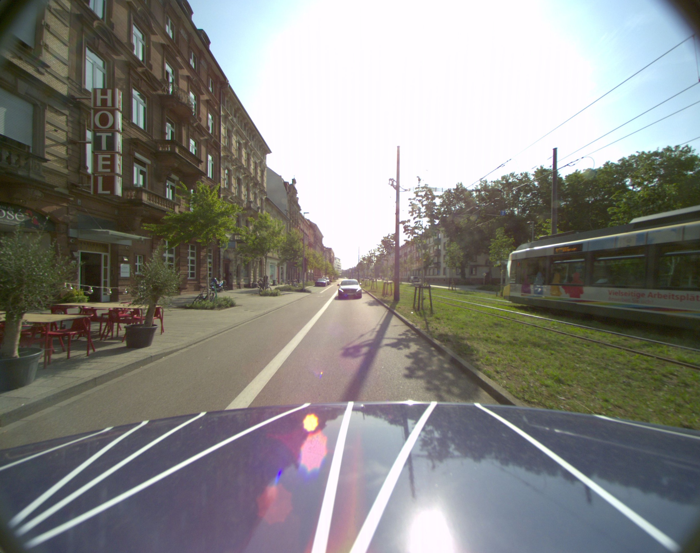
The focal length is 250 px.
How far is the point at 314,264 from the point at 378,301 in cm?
2687

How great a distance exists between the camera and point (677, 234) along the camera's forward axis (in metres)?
6.42

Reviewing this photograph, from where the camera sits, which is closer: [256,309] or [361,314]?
[361,314]

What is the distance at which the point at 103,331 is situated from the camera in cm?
557

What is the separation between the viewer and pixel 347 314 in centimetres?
1098

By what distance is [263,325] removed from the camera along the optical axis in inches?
346

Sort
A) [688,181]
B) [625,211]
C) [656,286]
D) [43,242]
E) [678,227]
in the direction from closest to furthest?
[678,227] → [656,286] → [43,242] → [625,211] → [688,181]

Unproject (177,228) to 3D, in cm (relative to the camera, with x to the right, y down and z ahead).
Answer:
(-799, -235, 1131)

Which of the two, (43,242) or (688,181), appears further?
(688,181)

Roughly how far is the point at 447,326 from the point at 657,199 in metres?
11.3

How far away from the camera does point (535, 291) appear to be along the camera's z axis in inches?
449

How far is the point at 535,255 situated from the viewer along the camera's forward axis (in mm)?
11556

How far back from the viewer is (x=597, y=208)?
48404mm

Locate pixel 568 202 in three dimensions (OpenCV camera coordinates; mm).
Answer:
(44167, -15648, 49963)

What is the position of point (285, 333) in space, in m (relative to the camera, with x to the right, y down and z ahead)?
(-2.02, 1.66, 7.56)

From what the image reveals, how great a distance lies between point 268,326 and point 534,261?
12534 millimetres

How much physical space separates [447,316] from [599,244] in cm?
560

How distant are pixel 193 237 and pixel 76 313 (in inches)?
262

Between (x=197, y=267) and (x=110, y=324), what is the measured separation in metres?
15.2

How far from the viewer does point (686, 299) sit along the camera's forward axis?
6.19 m

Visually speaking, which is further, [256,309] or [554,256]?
[256,309]

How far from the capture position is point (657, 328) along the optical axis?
6.79m

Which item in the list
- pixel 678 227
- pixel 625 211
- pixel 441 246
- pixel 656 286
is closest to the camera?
pixel 678 227
